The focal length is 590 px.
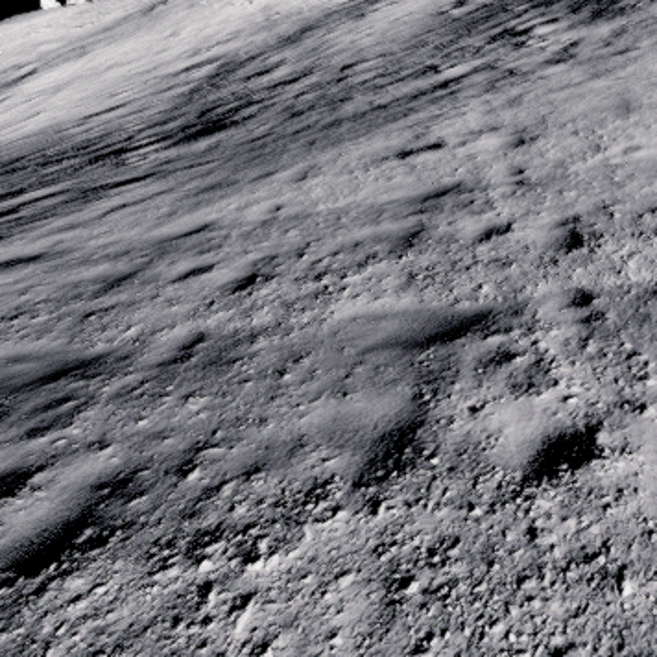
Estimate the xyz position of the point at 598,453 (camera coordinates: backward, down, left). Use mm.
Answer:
(-3898, 812, -1815)

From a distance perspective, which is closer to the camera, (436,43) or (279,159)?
(279,159)

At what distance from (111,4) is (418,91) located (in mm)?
45146

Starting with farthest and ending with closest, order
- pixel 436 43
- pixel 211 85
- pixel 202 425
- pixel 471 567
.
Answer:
pixel 211 85
pixel 436 43
pixel 202 425
pixel 471 567

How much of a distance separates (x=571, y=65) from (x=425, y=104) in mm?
3710

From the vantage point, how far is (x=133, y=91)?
28.5 m

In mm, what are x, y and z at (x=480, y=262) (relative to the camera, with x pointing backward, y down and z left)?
(-6841, -804, -1832)

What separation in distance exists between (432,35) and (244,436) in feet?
67.7

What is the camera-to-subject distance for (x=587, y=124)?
32.7 ft

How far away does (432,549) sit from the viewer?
11.4 ft

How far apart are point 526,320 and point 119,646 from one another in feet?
13.3

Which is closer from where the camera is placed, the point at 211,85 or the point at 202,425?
the point at 202,425

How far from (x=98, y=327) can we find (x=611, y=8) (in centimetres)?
1725

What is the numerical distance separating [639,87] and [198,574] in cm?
1184

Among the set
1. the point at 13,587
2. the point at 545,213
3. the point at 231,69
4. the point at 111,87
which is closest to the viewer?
the point at 13,587

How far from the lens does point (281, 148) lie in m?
13.7

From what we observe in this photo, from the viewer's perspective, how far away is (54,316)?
8.10 metres

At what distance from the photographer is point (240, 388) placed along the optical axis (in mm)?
5474

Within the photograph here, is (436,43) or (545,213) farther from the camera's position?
(436,43)

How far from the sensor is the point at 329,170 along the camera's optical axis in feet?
36.4

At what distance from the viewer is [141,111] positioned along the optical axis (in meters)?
23.8

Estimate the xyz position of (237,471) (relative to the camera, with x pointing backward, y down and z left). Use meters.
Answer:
(-4.37, 0.96, 0.61)

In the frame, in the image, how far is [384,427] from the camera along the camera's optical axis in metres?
4.49
